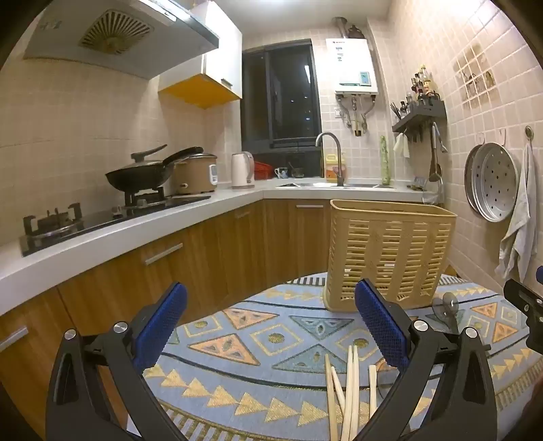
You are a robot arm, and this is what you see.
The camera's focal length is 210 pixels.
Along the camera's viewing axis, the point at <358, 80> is 46.9 inches out.
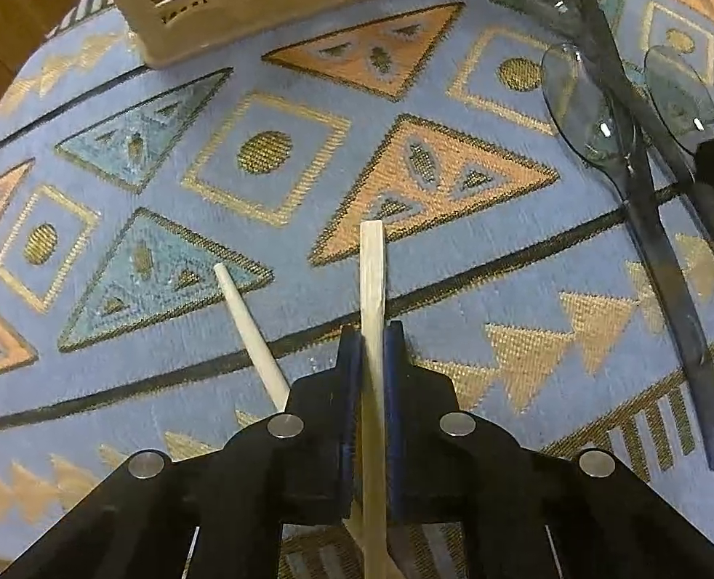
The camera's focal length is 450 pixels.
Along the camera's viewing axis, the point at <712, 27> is 6.1 inches out.
